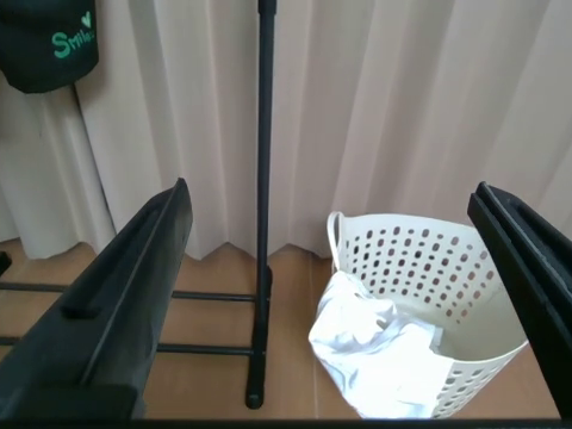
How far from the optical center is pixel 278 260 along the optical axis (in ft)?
3.918

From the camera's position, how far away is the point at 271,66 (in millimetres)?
582

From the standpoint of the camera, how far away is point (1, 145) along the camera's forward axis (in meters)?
0.903

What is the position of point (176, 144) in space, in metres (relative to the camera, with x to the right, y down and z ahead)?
(-0.254, -0.163, 0.913)

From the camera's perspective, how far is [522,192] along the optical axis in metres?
1.021

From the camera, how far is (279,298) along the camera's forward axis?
3.526 ft

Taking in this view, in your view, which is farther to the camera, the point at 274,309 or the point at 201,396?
the point at 274,309

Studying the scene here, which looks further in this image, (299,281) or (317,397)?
(299,281)

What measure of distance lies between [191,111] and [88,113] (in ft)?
0.722

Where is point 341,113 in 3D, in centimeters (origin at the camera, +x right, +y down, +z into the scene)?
(12.9, -23.4, 89.5)

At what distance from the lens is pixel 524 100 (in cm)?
86.0

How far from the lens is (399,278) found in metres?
0.989

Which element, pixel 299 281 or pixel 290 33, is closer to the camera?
pixel 290 33

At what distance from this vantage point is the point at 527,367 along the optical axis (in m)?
0.945

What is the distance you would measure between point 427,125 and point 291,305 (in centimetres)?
58.2

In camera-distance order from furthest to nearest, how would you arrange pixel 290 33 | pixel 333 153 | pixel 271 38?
pixel 333 153 → pixel 290 33 → pixel 271 38

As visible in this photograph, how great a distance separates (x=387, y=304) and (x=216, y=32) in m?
0.657

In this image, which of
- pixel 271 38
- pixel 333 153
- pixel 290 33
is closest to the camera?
pixel 271 38

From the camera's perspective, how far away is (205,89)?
34.95 inches

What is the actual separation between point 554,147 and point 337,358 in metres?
0.785

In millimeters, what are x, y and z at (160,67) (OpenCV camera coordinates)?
(-262, -307, 815)

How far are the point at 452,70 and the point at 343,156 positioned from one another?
1.001 ft

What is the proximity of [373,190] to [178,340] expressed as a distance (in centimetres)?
63.6
